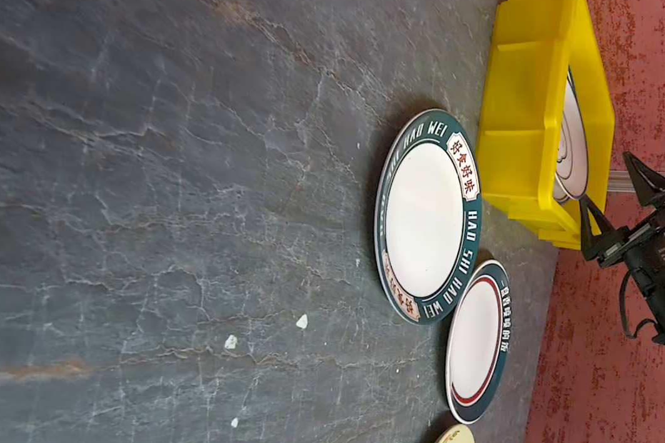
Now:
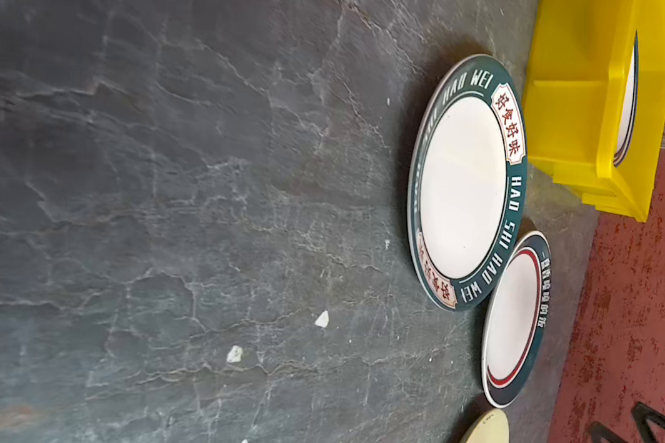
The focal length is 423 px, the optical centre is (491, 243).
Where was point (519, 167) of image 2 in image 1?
[474, 203]
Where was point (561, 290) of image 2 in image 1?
[524, 320]
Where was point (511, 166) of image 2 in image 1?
[467, 202]
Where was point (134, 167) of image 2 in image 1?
[166, 188]
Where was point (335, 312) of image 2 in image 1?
[313, 316]
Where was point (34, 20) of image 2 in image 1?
[110, 86]
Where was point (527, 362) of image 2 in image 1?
[491, 384]
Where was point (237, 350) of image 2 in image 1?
[233, 339]
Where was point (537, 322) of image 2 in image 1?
[500, 346]
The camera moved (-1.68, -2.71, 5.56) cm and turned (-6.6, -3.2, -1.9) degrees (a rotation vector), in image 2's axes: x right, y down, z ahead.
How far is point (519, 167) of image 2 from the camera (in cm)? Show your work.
Same point in image 1: (474, 203)
Lens distortion: small
With the camera's turn undone = (474, 203) rotated by (6.6, 3.2, 1.9) degrees = (500, 153)
Parallax in x = 500 - 519 = -19 px
Pixels from centre = 500 - 491 = 9 px
Depth = (focal length * move right - pixels from centre * move ahead) / parallax = (423 * (-1.68) - 9 * 5.56) / (-19) = (-710.64 - 50.04) / (-19) = -760.68 / (-19) = 40.0 cm
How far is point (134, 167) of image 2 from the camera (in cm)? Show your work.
Same point in image 1: (166, 188)
Lens distortion: small
With the camera's turn undone = (166, 188) rotated by (6.6, 3.2, 1.9) degrees = (198, 130)
Parallax in x = 198 - 134 = 64 px
Pixels from centre = 198 - 491 = -293 px
Depth = (focal length * move right - pixels from centre * move ahead) / parallax = (423 * (-1.68) - (-293) * 5.56) / 64 = (-710.64 - (-1629.08)) / 64 = 918.44 / 64 = 14.4 cm
